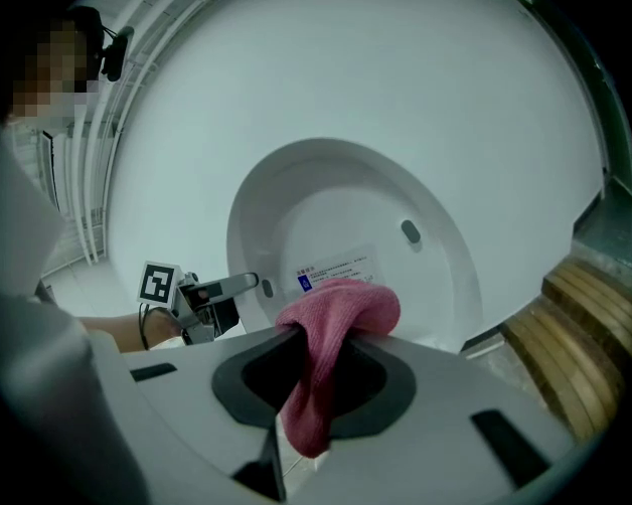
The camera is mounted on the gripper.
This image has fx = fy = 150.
label position in the image:
(x=335, y=271)
